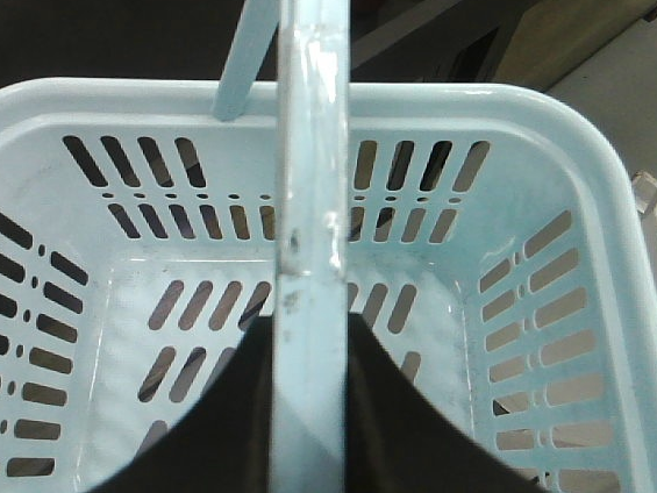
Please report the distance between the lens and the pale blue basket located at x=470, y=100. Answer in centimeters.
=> Approximately 23 centimeters
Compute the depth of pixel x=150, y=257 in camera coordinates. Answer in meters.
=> Approximately 0.35 meters
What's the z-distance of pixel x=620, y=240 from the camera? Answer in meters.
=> Approximately 0.21 meters
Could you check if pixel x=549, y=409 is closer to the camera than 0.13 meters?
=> No
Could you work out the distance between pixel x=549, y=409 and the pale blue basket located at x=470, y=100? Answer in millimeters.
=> Approximately 131 millimeters
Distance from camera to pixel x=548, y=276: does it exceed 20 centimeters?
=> Yes
